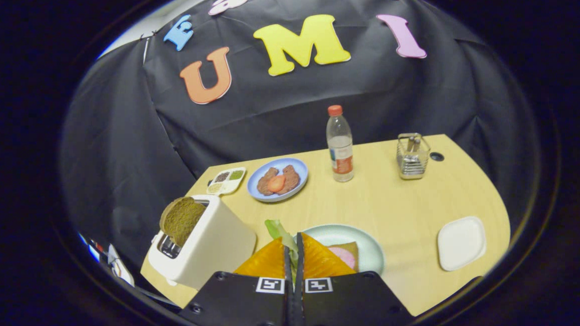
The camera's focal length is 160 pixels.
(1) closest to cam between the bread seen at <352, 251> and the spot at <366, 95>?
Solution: bread seen at <352, 251>
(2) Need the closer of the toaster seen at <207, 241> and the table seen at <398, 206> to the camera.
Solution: toaster
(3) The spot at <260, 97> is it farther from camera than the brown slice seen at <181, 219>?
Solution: Yep.
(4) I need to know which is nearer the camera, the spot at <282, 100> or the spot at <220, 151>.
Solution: spot at <282, 100>
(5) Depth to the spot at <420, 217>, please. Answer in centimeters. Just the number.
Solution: 24.5
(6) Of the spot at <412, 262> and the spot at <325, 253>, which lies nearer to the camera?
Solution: spot at <325, 253>
